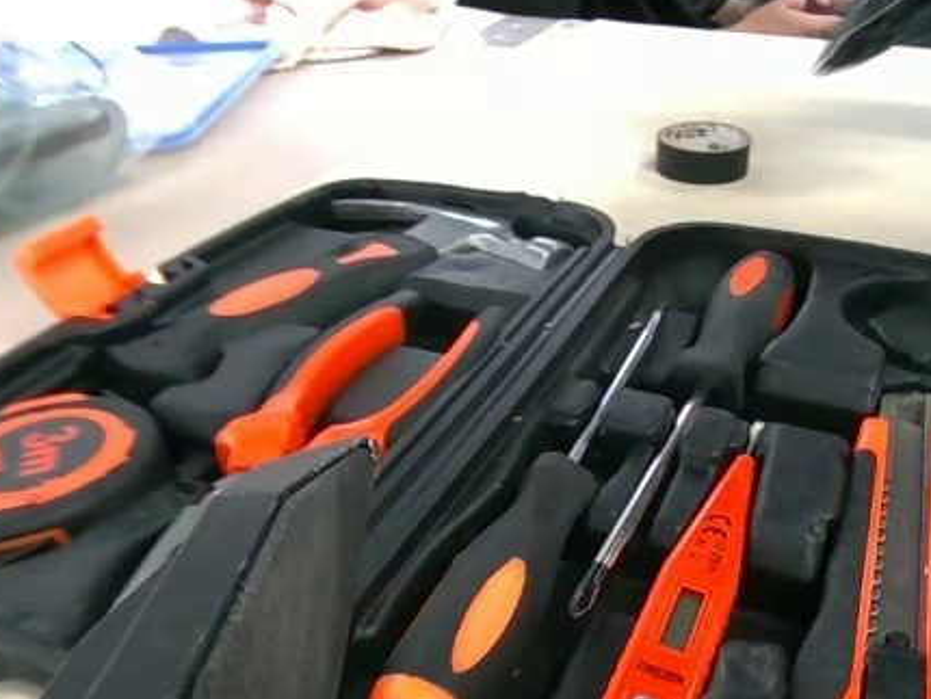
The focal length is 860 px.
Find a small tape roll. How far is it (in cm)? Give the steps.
Pixel: (700, 152)
Edge pixels: (657, 152), (748, 152)
Apparent span = 748 - 657 = 91 px
Actual span ≈ 4.7 cm
Depth = focal length × actual span / apparent span = 860 × 4.7 / 91 = 44.4 cm
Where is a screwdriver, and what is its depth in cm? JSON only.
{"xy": [464, 648], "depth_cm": 17.0}
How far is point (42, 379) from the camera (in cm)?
25.8
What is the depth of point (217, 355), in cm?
26.6
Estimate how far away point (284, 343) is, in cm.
26.9
